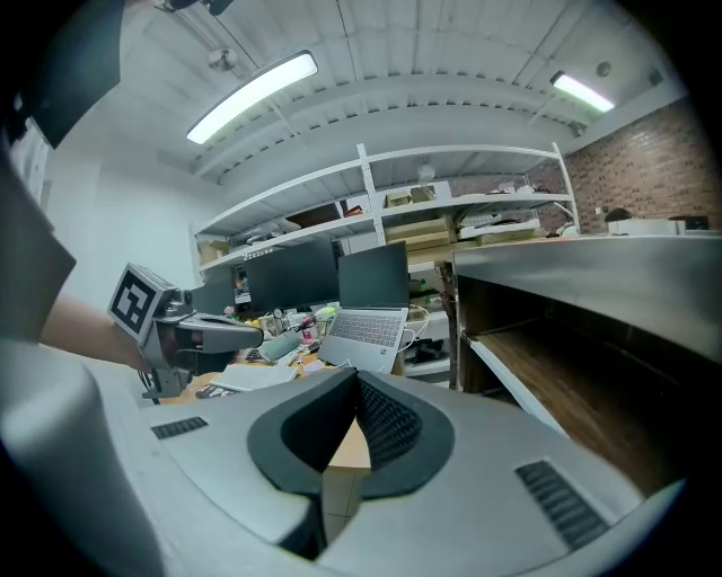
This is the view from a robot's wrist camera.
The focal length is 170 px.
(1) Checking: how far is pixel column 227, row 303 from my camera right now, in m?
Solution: It's about 1.09 m away.
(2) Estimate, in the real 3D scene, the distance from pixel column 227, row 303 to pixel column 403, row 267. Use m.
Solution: The distance is about 1.25 m.
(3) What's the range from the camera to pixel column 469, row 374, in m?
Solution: 0.57 m or so.
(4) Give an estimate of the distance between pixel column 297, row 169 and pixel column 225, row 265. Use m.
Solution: Roughly 1.47 m.
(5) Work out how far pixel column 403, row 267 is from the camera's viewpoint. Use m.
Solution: 0.58 m from the camera.
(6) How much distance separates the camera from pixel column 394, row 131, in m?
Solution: Its depth is about 1.50 m.
